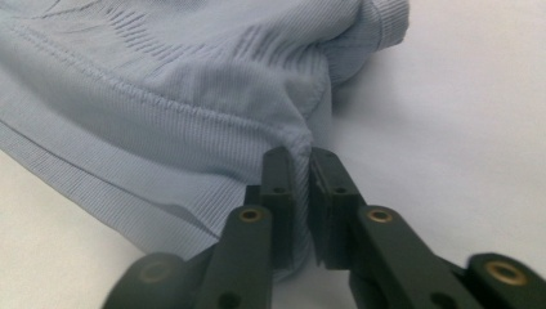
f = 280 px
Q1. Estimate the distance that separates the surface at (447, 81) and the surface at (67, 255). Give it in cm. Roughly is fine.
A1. Straight line: 20 cm.

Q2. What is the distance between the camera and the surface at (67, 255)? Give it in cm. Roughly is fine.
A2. It's roughly 11 cm from the lens.

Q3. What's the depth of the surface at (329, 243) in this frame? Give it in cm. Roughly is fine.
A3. The surface at (329, 243) sits about 7 cm away.

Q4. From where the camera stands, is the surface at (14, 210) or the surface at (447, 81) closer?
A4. That would be the surface at (14, 210).

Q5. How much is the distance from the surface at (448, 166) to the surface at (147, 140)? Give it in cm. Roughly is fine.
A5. Around 13 cm.

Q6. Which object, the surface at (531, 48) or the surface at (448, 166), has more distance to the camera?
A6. Looks like the surface at (531, 48).

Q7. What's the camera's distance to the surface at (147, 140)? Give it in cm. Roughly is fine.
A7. The camera is 12 cm from the surface at (147, 140).

